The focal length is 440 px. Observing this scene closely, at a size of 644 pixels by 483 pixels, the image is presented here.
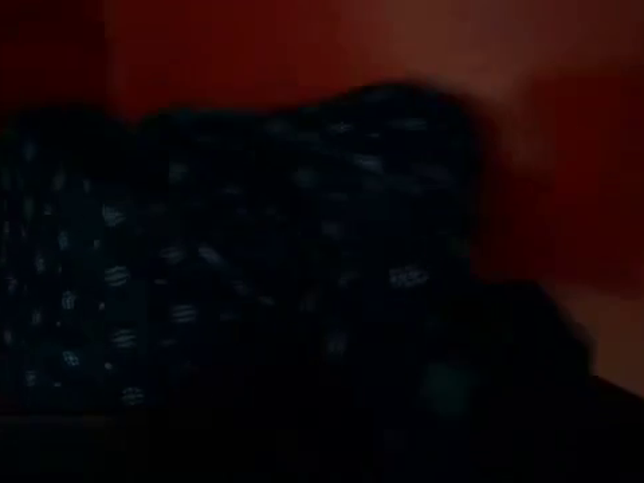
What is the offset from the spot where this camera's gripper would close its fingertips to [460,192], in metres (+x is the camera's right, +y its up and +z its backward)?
(0.032, 0.034, -0.024)

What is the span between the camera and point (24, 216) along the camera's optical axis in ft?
0.497

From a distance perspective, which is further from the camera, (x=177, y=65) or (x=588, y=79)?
(x=177, y=65)

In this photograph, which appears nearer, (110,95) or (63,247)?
(63,247)

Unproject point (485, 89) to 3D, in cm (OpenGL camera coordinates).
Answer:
(5.5, 5.2, -14.7)

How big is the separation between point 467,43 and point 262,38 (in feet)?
0.268

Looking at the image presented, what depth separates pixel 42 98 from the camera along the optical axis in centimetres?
18.0

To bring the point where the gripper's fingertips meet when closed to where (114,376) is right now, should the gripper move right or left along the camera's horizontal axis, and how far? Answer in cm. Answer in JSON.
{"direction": "left", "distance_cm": 7.3}

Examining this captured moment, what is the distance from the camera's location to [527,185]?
0.482ft

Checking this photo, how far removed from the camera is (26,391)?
0.472 feet

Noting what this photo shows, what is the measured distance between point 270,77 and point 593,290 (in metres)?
0.145

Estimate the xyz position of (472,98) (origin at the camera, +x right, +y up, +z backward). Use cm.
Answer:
(5.2, 4.9, -14.9)

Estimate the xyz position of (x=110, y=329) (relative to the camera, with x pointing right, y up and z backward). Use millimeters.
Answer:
(-64, -27, -131)

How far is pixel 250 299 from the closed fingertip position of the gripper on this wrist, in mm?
37

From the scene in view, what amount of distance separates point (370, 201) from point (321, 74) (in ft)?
0.230

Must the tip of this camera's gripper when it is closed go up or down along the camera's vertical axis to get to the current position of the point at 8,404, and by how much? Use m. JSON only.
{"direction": "down", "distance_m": 0.039}

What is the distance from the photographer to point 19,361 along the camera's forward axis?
0.146 meters

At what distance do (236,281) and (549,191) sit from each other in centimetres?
10.6

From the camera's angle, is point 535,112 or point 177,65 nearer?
point 535,112

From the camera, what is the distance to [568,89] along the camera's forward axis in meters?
0.137

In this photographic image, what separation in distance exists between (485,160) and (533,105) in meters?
0.023

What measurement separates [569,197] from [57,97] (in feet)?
0.675

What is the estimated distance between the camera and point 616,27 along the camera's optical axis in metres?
0.129

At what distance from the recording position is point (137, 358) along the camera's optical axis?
129 mm

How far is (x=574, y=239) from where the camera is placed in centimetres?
14.4
